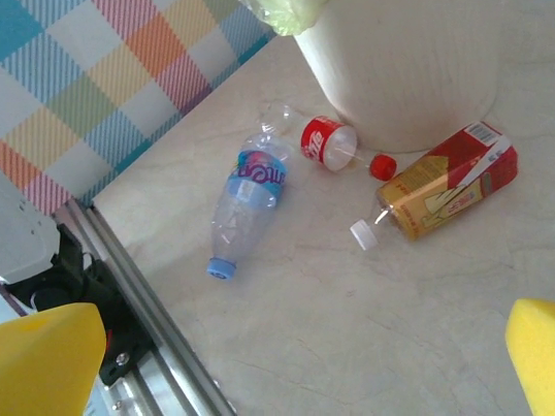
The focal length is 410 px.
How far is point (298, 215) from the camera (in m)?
0.53
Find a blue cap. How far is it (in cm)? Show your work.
Pixel: (221, 268)
Edges: (209, 265), (233, 273)
Span in pixels = sqrt((233 - 209)**2 + (273 - 265)**2) = 25 px
Actual span ~ 3.0 cm
Depth = focal length * actual span / span in pixels = 410 * 3.0 / 25 = 49.2 cm
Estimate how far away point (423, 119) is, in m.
0.47
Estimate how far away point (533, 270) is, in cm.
37.5
